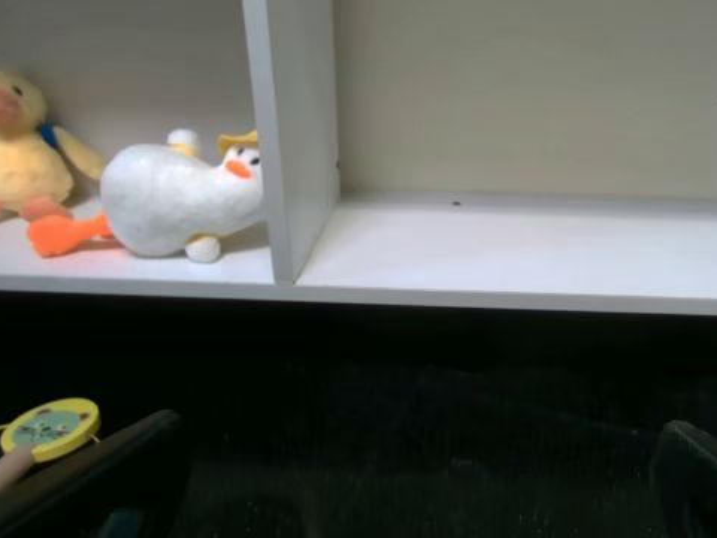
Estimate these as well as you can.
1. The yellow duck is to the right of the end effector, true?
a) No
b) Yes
a) No
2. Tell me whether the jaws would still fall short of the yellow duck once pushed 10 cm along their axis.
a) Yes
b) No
a) Yes
